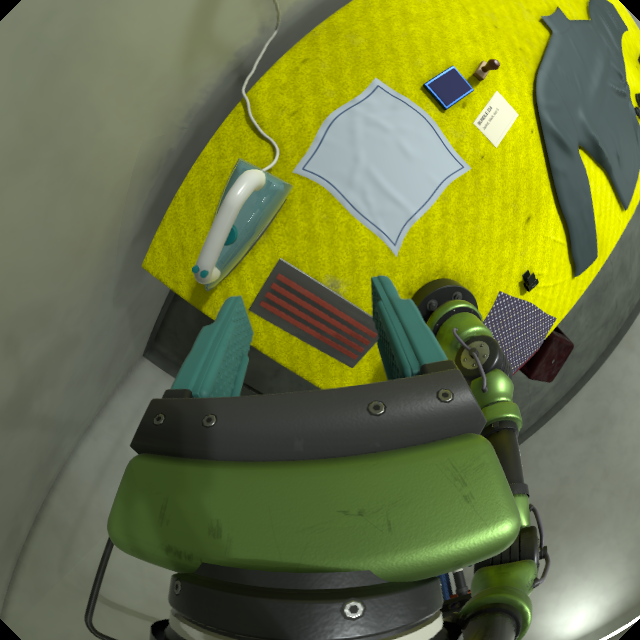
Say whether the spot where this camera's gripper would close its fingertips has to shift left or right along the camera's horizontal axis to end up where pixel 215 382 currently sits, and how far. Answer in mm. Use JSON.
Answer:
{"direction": "left", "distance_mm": 36}

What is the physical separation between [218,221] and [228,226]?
0.056 feet

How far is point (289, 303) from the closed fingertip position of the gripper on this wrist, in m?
0.413

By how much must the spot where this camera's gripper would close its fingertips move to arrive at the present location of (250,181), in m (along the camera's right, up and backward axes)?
(-0.094, 0.192, -0.183)

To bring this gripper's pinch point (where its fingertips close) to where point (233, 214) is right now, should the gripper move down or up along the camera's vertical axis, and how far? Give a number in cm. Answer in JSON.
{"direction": "up", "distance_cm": 14.4}

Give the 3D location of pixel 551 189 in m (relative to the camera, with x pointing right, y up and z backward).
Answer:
(0.579, 0.326, -0.420)

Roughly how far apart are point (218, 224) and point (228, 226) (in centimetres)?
1.5

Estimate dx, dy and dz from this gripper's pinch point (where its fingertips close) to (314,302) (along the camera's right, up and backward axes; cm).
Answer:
(-0.5, 2.9, -40.7)

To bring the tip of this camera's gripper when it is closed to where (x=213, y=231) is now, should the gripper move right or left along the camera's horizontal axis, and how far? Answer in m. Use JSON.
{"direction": "left", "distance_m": 0.151}

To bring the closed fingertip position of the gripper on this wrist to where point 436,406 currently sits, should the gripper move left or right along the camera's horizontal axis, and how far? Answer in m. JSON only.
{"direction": "right", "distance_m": 0.035}

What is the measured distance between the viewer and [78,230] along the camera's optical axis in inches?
11.90

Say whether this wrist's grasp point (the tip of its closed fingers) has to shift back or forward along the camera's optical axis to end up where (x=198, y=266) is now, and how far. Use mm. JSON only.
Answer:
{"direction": "forward", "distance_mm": 228}

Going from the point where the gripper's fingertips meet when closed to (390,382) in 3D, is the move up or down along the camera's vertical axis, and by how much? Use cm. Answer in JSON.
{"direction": "down", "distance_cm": 2.4}

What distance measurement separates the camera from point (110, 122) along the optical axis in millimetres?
211

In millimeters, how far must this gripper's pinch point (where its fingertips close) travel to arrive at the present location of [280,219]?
385

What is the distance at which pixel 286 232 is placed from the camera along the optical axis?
1.624ft

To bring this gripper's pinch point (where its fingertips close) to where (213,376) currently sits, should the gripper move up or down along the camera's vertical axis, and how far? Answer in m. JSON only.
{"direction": "down", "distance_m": 0.030}

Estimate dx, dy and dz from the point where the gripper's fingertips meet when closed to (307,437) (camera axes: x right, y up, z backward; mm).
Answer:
(4, -34, 98)

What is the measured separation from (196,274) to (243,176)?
17.2 centimetres

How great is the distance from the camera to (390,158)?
424mm
